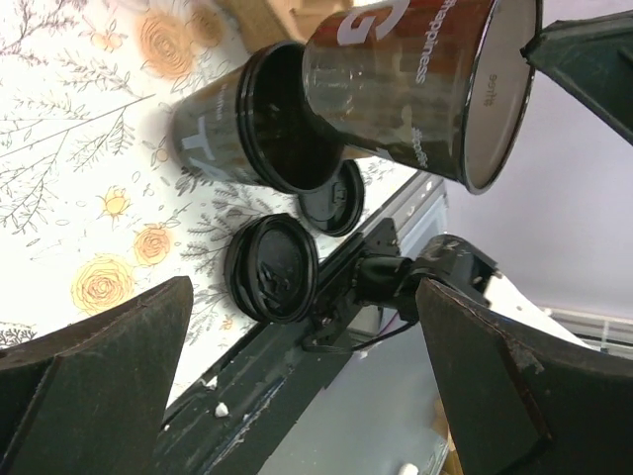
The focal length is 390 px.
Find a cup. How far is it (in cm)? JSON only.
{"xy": [418, 83], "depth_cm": 15.1}
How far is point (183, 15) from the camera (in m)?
0.281
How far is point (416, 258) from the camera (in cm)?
40.4
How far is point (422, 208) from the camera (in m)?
0.622
